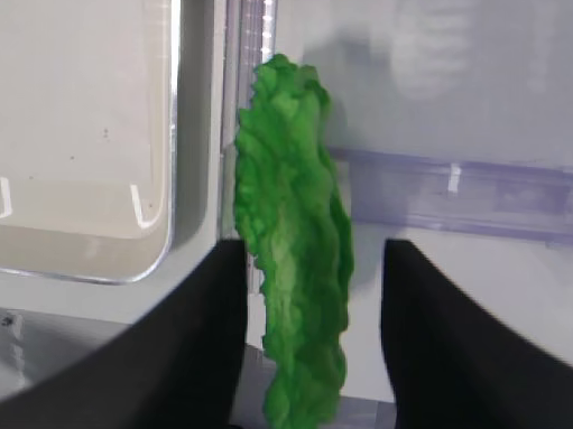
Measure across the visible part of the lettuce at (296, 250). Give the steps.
True span ≈ 11.5 cm
Opposite edges: (268, 61), (323, 422)
Apparent span = √((323 - 268)² + (422 - 61)²) = 365 px
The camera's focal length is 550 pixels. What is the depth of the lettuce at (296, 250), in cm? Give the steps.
Distance from the camera = focal length · true span / apparent span = 550 · 11.5 / 365 = 17.3 cm
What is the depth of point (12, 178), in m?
0.256
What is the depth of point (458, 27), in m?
0.226
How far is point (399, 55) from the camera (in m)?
0.232
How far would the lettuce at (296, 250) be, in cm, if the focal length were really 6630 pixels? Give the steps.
Distance from the camera = focal length · true span / apparent span = 6630 · 11.5 / 365 = 208.9 cm
